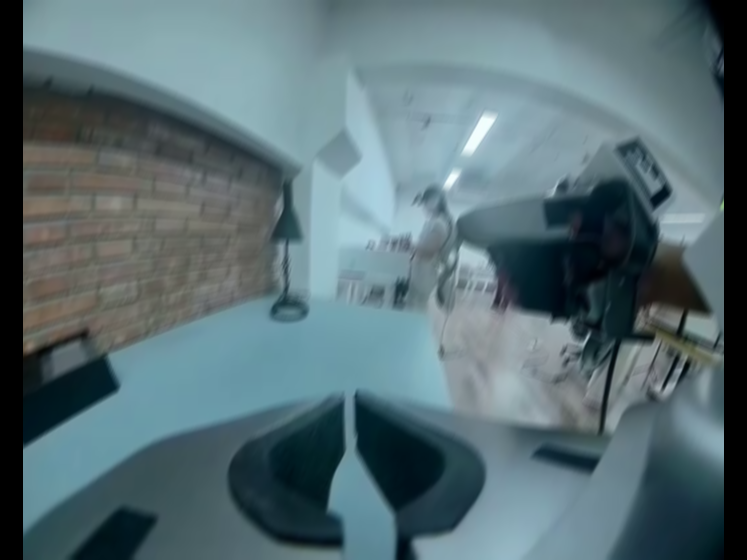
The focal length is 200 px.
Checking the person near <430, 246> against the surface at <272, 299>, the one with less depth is the surface at <272, 299>.
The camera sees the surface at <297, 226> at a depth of sixty-eight centimetres.
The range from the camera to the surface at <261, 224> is eighty-eight centimetres.
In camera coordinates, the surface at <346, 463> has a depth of twenty centimetres.
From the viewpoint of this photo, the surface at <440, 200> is one hundred sixty-three centimetres away.
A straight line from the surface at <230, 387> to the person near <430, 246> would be one hundred fifty-five centimetres long.
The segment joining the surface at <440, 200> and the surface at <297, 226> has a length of one hundred thirty-five centimetres.
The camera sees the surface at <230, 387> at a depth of twenty-nine centimetres.
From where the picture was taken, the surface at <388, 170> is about four hundred five centimetres away.
